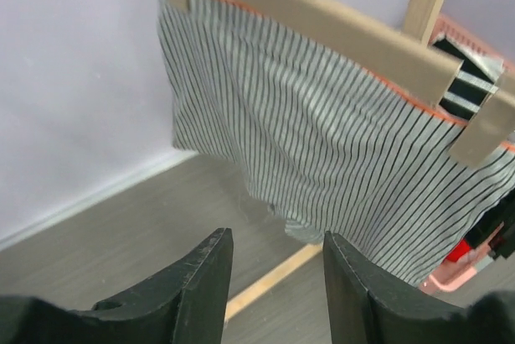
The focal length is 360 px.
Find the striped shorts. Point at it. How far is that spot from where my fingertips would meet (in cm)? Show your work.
Where the fingertips would meet: at (275, 238), depth ~ 14.9 cm
Striped shorts: at (337, 146), depth ~ 29.0 cm
Forward = object depth - fingertip depth = 29.0 - 14.9 = 14.1 cm
Right of the fingertips ~ 4.7 cm
Down from the fingertips ~ -5.7 cm
Distance = sqrt(forward**2 + right**2 + down**2) = sqrt(14.1**2 + 4.7**2 + (-5.7)**2) = 15.9 cm
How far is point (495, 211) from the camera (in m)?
0.31
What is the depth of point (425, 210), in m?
0.28
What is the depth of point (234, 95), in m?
0.34
